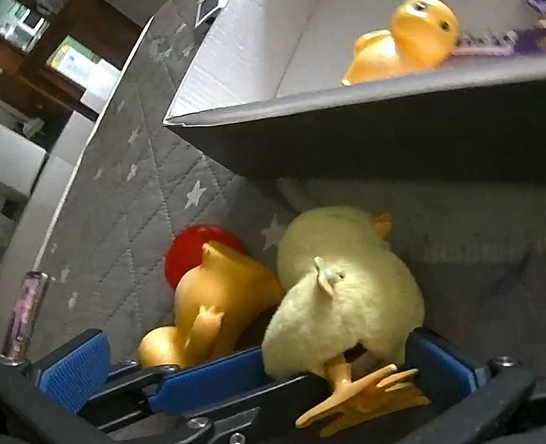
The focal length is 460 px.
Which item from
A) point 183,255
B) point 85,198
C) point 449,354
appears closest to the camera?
point 449,354

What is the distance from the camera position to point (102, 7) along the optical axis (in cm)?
262.9

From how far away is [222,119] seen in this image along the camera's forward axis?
0.224 m

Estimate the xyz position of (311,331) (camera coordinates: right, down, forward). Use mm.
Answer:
(13, 37, 154)

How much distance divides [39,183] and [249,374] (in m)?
4.319

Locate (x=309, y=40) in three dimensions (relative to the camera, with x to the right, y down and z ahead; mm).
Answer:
(29, -138, 332)

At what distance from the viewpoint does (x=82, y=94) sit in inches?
155.07

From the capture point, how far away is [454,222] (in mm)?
192

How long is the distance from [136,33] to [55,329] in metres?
2.928

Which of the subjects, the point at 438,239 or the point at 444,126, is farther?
the point at 438,239

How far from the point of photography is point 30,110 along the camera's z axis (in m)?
4.086

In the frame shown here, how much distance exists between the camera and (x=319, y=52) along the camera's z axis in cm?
31.6

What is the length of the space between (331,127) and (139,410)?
5.66 inches

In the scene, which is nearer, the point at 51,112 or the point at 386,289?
the point at 386,289

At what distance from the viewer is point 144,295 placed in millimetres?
344

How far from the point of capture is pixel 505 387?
0.257 ft

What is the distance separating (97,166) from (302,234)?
1.525 feet

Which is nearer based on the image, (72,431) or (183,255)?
(72,431)

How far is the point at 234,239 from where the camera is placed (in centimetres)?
28.3

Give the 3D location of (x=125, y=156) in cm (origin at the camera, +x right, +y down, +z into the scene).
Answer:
(-16.9, -7.5, 50.7)

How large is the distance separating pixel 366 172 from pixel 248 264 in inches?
2.92

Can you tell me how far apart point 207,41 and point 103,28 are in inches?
113.90

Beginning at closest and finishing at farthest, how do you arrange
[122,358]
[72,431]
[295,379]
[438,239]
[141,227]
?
1. [72,431]
2. [295,379]
3. [438,239]
4. [122,358]
5. [141,227]
